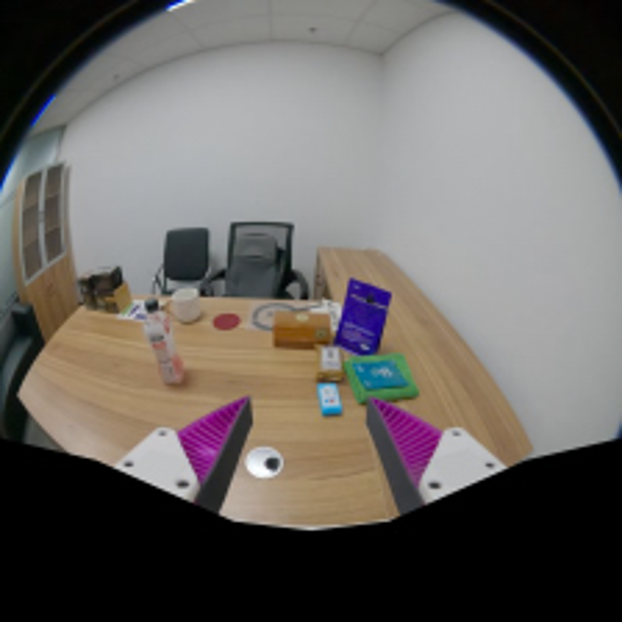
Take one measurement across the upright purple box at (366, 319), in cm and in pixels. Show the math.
Physical span ~ 11.1 cm
Edge pixels: (343, 314), (384, 323)
Span in the image = sqrt((384 - 343)**2 + (323 - 314)**2) = 42 px
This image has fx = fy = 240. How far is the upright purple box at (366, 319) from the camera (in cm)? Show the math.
Depth = focal length * physical span / span in the image = 240 * 11.1 / 42 = 63.4 cm
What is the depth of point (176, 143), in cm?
135.4
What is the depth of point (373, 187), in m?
1.712
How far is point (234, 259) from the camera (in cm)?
137.4
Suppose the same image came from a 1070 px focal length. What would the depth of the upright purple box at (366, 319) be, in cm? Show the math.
Depth = focal length * physical span / span in the image = 1070 * 11.1 / 42 = 282.8 cm
